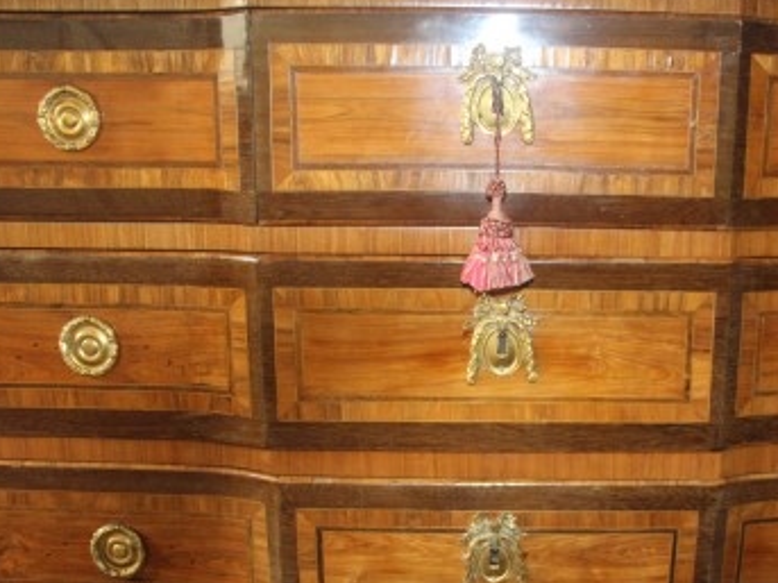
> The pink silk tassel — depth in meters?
1.24 m
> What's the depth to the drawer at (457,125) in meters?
1.28 m
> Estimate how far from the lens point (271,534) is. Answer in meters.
1.38 m
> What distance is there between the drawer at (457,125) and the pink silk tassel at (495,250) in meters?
0.14 m
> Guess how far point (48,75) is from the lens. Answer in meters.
1.29 m
